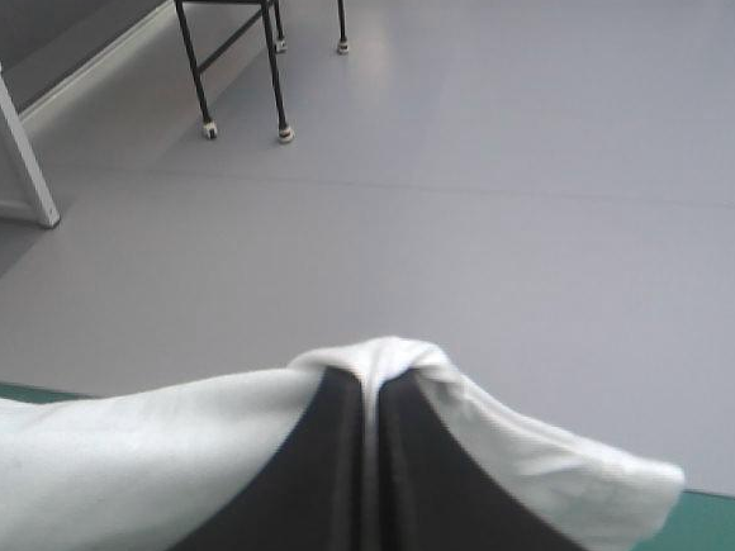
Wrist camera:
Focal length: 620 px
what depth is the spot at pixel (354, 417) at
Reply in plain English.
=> Estimated at 9.9 cm.
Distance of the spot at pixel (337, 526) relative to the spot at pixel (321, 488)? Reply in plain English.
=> Roughly 0.8 cm in a straight line.
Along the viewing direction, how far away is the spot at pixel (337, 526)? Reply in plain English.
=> It's roughly 7.0 cm from the lens.
